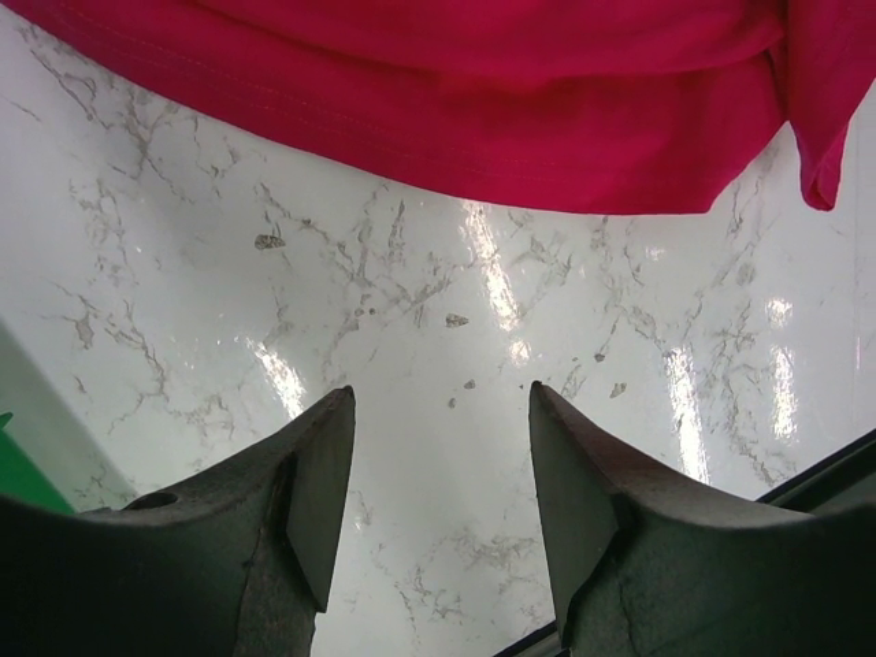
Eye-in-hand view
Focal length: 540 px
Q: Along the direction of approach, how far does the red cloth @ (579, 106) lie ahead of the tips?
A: Approx. 11.8 centimetres
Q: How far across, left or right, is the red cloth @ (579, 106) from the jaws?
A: Right: 5.4 centimetres
